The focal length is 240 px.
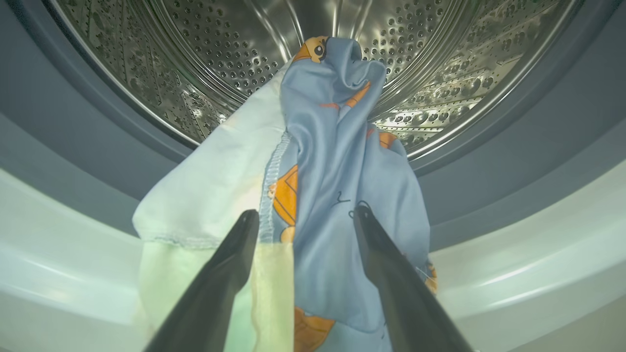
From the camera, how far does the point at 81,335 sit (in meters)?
0.14

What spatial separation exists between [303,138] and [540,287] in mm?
184

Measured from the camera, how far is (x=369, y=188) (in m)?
0.13

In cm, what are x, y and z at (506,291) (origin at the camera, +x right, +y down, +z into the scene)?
(13.4, 8.3, 16.2)

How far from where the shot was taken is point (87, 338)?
0.454 feet

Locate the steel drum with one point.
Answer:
[195, 59]

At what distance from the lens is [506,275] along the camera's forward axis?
0.521 ft

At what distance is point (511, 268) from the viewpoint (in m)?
0.16

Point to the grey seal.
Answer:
(73, 122)

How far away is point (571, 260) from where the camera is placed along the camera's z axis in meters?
0.14

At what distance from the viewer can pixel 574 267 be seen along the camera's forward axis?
0.473 feet

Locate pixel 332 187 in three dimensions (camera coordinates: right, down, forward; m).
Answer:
(0.010, 0.008, 0.119)

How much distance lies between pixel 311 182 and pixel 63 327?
0.566ft

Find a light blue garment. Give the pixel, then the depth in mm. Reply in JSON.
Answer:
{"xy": [338, 161], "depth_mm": 122}

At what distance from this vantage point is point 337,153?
12.3 centimetres
